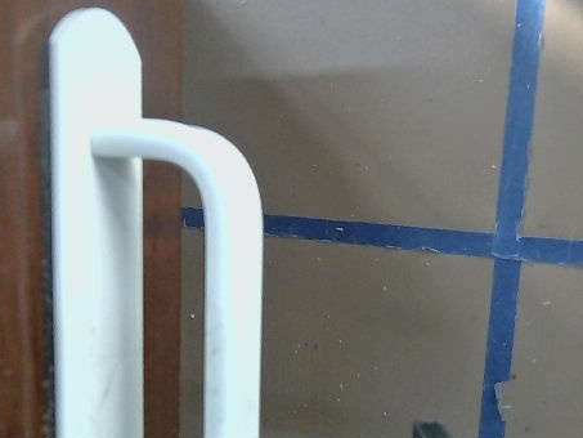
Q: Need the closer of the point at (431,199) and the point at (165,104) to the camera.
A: The point at (165,104).
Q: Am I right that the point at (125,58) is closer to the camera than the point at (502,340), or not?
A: Yes.
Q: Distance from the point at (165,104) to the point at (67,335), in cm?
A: 8.1 centimeters.
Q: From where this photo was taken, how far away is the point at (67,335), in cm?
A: 12.2 centimeters.
